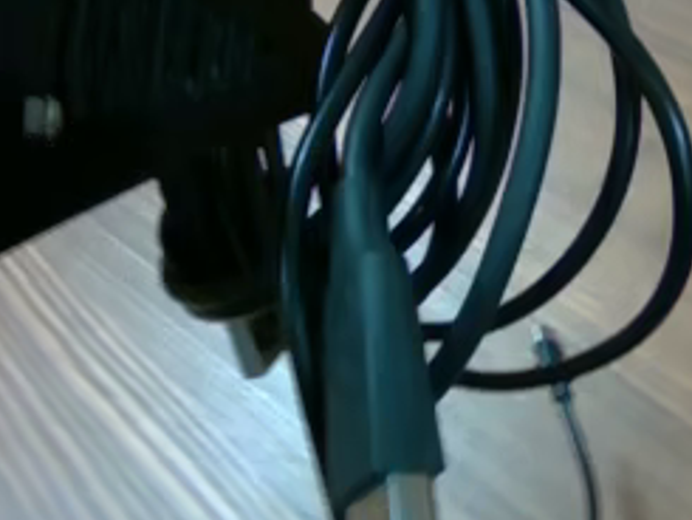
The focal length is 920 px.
Can you estimate how far the surface at <187, 72> is from the surface at <204, 374>? Answer in cm. Reply in plain English.
=> From the surface at <204, 374> to the surface at <187, 72> it is 25.1 cm.
Estimate how far from the lens the surface at <396, 83> is. Answer in cm. Reply in plain English.
=> The surface at <396, 83> appears at a camera distance of 13.9 cm.
Estimate how far from the lens the surface at <204, 374> is. Answer in cm. Reply in plain English.
=> The surface at <204, 374> appears at a camera distance of 38.9 cm.
What distance is the surface at <275, 94> from the camera at? Answer in cm. Reply in plain English.
=> Measured from the camera, the surface at <275, 94> is 16.9 cm away.
